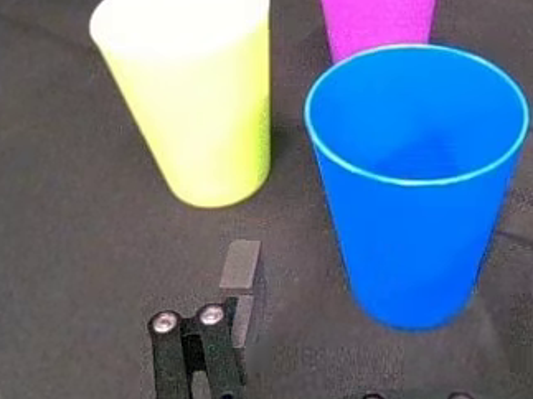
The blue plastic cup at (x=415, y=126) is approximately 0.055 m in width.
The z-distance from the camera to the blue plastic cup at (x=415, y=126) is 0.225 m.
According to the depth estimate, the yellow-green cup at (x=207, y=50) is 0.208 m from the camera.
